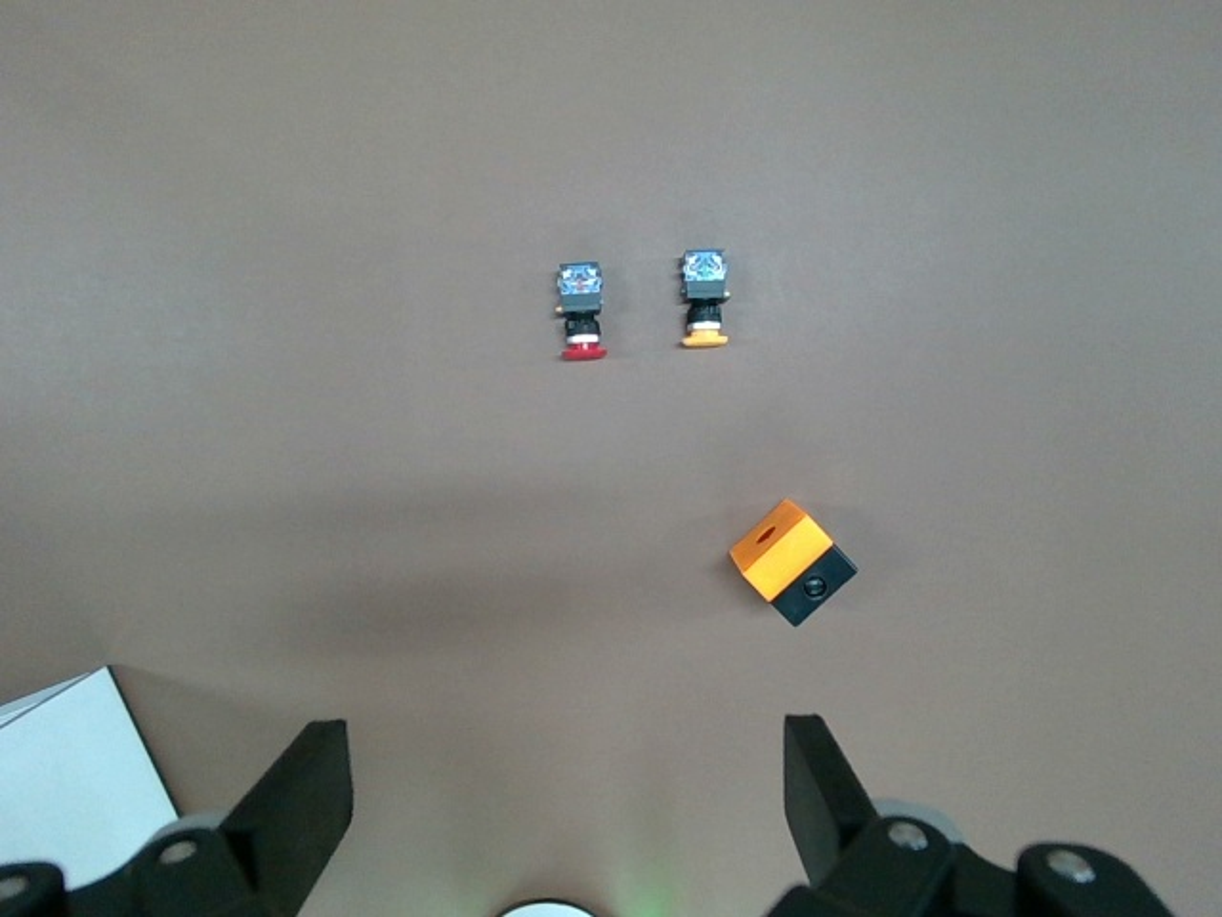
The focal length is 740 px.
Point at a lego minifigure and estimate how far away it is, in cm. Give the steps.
Location: (579, 281)
Edges: (577, 262), (582, 359)
Size in the image = √((582 − 577)² + (359 − 262)²) = 97 px
Real size ≈ 8.0 cm
Distance from the camera = focal length × real size / size in the image = 740 × 8.0 / 97 = 61.0 cm
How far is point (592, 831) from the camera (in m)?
0.70
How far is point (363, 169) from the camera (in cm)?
62.4
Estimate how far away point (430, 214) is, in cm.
62.9
